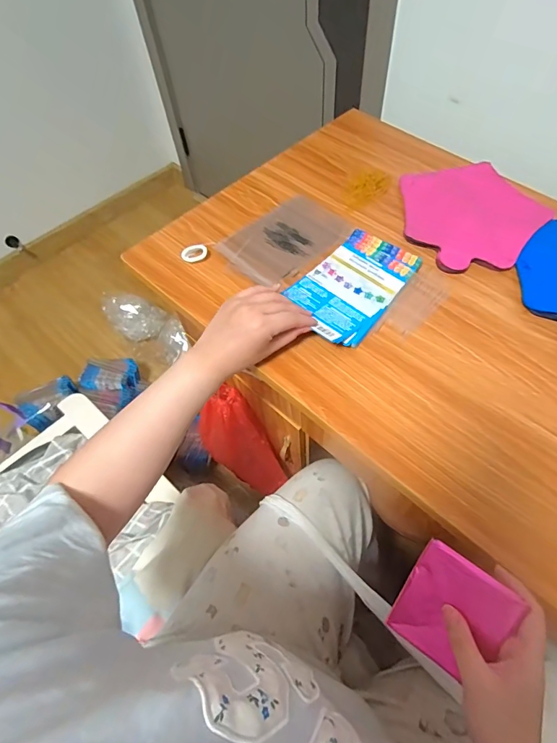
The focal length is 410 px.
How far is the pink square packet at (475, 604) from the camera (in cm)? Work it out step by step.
Edge pixels: (406, 579), (502, 646)
True size ≈ 10.6 cm
Apparent size = √((502 − 406)² + (646 − 579)²) = 117 px
Distance = focal length × true size / apparent size = 410 × 10.6 / 117 = 37.1 cm
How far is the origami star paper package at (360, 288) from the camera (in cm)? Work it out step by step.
Edge pixels: (400, 247), (315, 333)
True size ≈ 16.7 cm
Apparent size = √((400 − 315)² + (333 − 247)²) = 121 px
Distance = focal length × true size / apparent size = 410 × 16.7 / 121 = 56.6 cm
